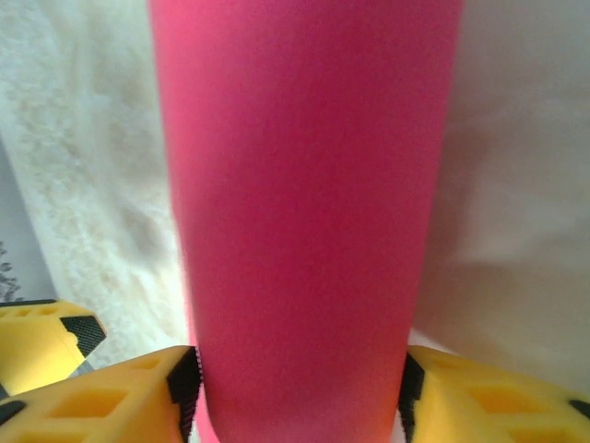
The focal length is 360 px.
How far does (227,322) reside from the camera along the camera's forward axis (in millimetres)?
75

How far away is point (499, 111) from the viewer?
2.85 inches

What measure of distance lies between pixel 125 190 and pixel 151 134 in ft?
0.200

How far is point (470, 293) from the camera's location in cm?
8.9

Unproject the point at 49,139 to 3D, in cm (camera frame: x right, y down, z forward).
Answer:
(-21.2, -7.4, 30.9)

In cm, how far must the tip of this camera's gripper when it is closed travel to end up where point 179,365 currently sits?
3.0

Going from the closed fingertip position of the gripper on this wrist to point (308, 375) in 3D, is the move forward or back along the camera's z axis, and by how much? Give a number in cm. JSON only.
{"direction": "back", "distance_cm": 1.9}

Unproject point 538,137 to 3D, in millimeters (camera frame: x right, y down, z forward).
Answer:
(47, -17, 69)

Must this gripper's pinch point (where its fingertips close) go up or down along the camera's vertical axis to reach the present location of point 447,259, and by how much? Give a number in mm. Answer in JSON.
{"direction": "up", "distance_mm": 27}

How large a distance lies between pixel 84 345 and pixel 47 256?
15.61 inches

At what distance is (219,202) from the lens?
6.6 centimetres

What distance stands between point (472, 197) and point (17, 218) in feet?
2.072

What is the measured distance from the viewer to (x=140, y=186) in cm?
20.5

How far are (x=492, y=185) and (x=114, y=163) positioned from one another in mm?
213

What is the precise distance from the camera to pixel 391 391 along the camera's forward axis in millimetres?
83

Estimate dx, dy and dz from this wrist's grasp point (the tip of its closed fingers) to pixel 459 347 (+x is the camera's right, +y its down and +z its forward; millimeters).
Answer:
(43, -3, 2)

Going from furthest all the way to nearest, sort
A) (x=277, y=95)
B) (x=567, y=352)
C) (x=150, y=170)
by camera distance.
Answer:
(x=150, y=170) > (x=567, y=352) > (x=277, y=95)

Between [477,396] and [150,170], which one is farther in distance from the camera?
[150,170]

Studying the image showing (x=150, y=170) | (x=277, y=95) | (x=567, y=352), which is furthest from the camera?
(x=150, y=170)

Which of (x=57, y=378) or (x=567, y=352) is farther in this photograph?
(x=57, y=378)

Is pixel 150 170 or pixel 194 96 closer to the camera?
pixel 194 96

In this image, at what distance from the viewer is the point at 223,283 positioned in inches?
2.85

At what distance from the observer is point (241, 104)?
5.9 cm

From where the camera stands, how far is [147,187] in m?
0.199

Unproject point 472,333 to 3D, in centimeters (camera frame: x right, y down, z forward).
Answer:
(4.5, 2.7, 9.2)
